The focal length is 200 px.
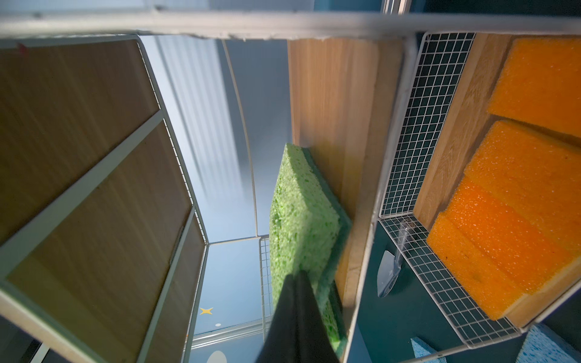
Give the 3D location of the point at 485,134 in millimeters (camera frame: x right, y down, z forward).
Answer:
(243, -36, 257)

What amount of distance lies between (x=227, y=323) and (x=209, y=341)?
0.09 meters

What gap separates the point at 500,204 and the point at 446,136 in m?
0.12

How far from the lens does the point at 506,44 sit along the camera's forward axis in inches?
8.82

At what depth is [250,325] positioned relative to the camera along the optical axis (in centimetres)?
81.4

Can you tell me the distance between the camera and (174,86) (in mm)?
336

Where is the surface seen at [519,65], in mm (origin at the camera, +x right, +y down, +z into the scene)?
(225, -92, 201)

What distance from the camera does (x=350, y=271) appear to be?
4.82 inches

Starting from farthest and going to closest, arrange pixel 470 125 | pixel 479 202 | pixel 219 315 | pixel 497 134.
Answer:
pixel 219 315 → pixel 470 125 → pixel 479 202 → pixel 497 134

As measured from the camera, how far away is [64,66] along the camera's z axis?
11.9 centimetres

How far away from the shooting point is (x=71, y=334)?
107 mm

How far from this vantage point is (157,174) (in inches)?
8.49

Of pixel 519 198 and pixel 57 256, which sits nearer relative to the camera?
pixel 57 256

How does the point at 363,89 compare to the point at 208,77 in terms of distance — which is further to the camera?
the point at 208,77

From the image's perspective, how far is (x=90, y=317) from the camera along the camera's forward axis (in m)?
0.12

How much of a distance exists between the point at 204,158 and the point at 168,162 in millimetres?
172

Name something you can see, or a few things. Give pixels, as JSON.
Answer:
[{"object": "slanted green sponge", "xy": [301, 220]}]

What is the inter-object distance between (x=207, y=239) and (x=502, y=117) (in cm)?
43.9
